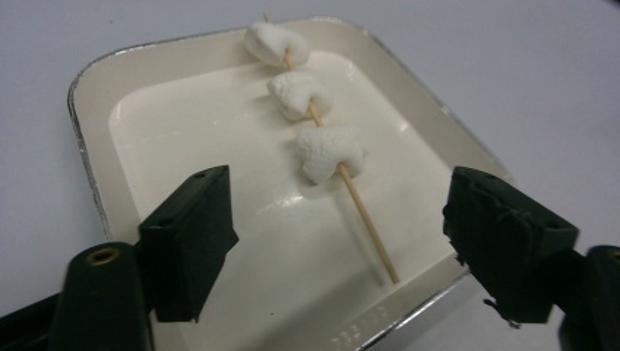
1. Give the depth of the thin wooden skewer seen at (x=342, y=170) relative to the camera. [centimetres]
13.5 centimetres.
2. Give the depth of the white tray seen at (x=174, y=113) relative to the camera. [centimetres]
14.7 centimetres.
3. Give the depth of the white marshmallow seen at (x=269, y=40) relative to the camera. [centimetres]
15.6 centimetres.
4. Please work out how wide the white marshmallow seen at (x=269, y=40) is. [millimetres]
18 millimetres.
